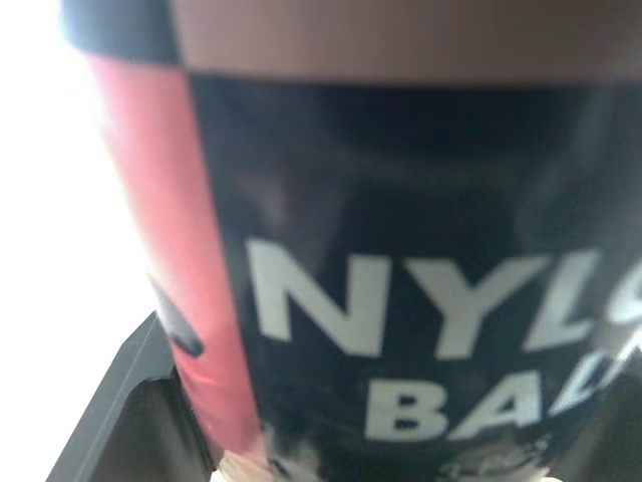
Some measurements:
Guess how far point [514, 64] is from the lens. 39 millimeters
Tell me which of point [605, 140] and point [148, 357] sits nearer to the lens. Point [605, 140]
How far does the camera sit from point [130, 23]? 43 millimeters
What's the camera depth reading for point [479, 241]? 47 millimeters
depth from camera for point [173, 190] 52 millimeters
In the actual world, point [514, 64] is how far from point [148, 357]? 66 millimeters
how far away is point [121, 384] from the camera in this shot 62 millimeters
